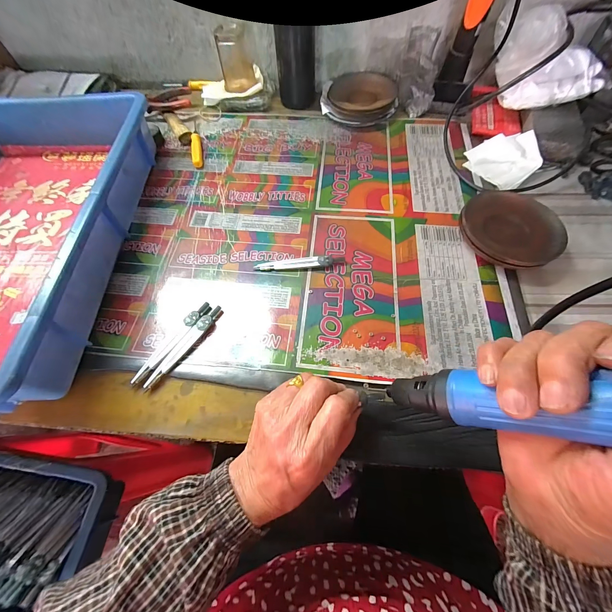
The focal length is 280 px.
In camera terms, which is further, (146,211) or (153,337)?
(146,211)

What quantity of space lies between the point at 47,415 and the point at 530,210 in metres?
0.59

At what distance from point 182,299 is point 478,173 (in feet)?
1.51

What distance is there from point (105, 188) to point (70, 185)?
18.2cm

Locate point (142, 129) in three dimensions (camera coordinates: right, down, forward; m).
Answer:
(-0.231, -0.250, 0.390)

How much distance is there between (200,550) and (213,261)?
28.3cm

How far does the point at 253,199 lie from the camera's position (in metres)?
0.40

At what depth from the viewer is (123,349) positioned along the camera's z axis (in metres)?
0.30

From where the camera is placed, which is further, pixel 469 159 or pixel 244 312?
pixel 469 159

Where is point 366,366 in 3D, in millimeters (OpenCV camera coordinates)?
(62, 62, 284)

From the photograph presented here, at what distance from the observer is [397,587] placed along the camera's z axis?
0.845 feet

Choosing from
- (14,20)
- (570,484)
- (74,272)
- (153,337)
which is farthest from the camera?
(14,20)

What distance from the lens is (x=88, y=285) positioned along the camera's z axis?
0.959 feet

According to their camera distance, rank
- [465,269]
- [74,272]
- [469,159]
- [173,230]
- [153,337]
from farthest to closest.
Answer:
[469,159]
[173,230]
[465,269]
[153,337]
[74,272]

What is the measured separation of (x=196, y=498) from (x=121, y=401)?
130 millimetres

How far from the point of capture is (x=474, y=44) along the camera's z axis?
44.2cm

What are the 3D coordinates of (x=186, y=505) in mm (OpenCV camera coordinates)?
(-90, 150, 207)

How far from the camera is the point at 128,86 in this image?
556 mm

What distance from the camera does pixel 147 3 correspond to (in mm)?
452

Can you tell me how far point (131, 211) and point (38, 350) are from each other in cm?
22.7

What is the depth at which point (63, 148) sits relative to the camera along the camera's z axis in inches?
17.98

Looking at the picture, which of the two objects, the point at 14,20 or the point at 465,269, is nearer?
the point at 465,269

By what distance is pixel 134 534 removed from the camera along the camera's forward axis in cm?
20.5
